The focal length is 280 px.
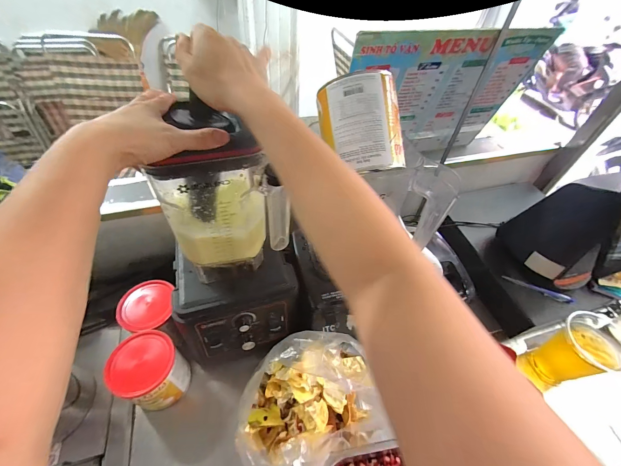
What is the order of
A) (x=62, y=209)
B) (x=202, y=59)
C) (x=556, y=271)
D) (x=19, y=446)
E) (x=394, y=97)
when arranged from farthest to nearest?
(x=556, y=271), (x=394, y=97), (x=202, y=59), (x=62, y=209), (x=19, y=446)

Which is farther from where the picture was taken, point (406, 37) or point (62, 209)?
point (406, 37)

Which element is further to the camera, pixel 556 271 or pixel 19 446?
pixel 556 271

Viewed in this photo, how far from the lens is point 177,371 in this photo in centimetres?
48.6

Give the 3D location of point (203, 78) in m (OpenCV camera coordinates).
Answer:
(-0.097, -0.140, 0.255)

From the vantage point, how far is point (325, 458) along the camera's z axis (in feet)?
1.268

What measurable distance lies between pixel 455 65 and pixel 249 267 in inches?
21.03

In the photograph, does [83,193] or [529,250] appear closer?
[83,193]

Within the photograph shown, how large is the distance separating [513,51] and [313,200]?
591mm

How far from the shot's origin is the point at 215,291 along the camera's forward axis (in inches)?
18.15

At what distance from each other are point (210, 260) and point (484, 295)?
0.627 metres

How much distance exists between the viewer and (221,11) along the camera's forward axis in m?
1.709

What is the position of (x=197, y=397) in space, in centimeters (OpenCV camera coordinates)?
(-20.9, 30.3, 51.9)

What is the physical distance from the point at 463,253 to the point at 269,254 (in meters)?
0.507

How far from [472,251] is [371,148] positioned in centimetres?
52.7

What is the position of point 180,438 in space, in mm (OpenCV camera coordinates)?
(-223, 353, 484)

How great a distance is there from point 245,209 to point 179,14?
2.164m

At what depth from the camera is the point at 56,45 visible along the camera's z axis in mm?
1575

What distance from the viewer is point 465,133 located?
741 mm

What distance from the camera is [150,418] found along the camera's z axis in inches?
19.49

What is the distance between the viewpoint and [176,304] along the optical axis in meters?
0.443

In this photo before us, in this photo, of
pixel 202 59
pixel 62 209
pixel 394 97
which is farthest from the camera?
pixel 394 97

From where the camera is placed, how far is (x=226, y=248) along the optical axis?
0.402 m
